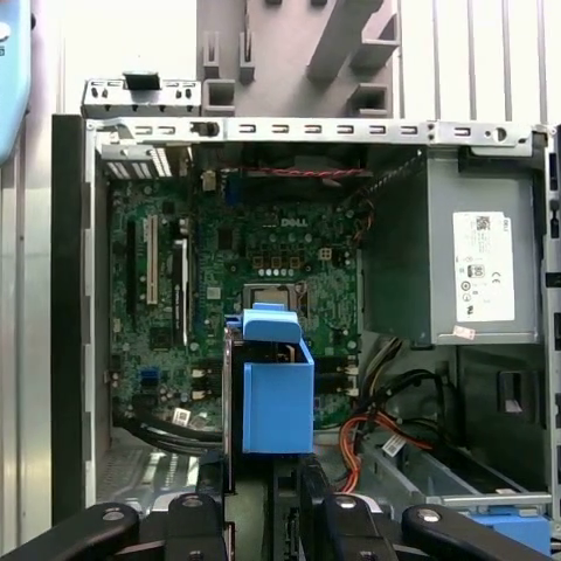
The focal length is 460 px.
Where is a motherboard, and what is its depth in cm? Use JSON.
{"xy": [188, 289], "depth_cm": 38.6}
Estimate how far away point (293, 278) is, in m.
0.461
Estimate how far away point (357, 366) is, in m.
0.455
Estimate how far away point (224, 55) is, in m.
0.473
